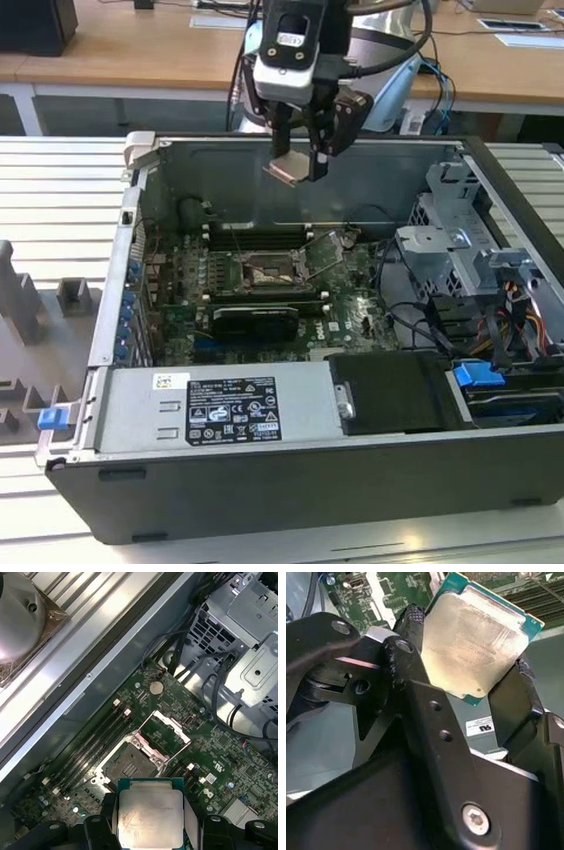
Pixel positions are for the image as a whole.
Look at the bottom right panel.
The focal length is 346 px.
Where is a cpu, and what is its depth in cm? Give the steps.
Position in the image: (474, 648)
Edges: (425, 616), (511, 667)
Apparent span = sqrt((511 - 425)^2 + (667 - 616)^2) = 100 px
Real span: about 4.3 cm
Depth = focal length * real span / apparent span = 346 * 4.3 / 100 = 14.9 cm
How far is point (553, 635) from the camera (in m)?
0.338
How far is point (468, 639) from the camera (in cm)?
14.1
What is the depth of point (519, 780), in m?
0.088
